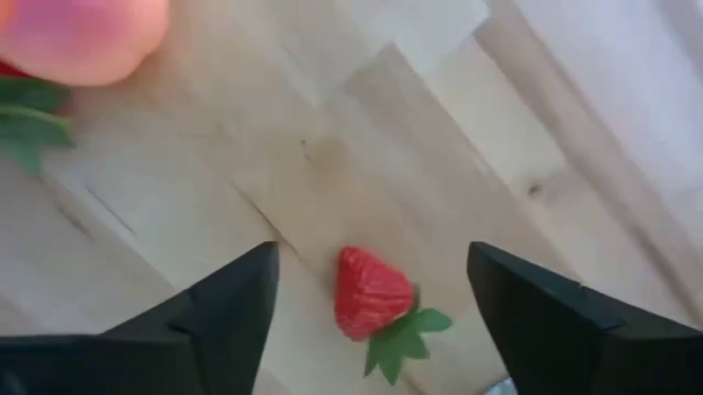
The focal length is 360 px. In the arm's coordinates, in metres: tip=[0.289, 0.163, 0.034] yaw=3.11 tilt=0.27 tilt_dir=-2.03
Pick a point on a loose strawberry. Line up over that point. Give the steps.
Loose strawberry: pixel (374, 295)
Going straight down, the gripper lands at: (361, 226)
Offset right in the picture ≈ 0.001 m
Offset up in the picture ≈ -0.020 m
Picture right, in the arm's axes = (cos(yaw), sin(yaw)) = (cos(3.11), sin(3.11)) = (-1.000, 0.032)
Picture up, in the arm's axes = (-sin(yaw), cos(yaw)) = (-0.032, -1.000)
Move = offset right * picture right + offset up * picture up = 0.001 * (-1.000, 0.032) + (-0.020) * (-0.032, -1.000) = (0.000, 0.020) m
Goal = tip + move = (0.289, 0.163) + (0.000, 0.020) = (0.289, 0.183) m
Length of the move = sqrt(0.000^2 + 0.020^2) = 0.02000 m
Already lined up (within 0.02 m)? 0.02000 >= 0.02, so no
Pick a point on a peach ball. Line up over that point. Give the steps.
Peach ball: pixel (81, 40)
Going straight down, the gripper lands at: (361, 226)
Offset right in the picture ≈ -0.085 m
Offset up in the picture ≈ 0.063 m
Picture right, in the arm's axes = (cos(yaw), sin(yaw)) = (cos(3.11), sin(3.11)) = (-1.000, 0.032)
Picture up, in the arm's axes = (-sin(yaw), cos(yaw)) = (-0.032, -1.000)
Move = offset right * picture right + offset up * picture up = -0.085 * (-1.000, 0.032) + 0.063 * (-0.032, -1.000) = (0.083, -0.066) m
Goal = tip + move = (0.289, 0.163) + (0.083, -0.066) = (0.372, 0.097) m
Length of the move = sqrt(0.083^2 + (-0.066)^2) = 0.106 m
Already lined up (within 0.02 m)? 0.106 >= 0.02, so no
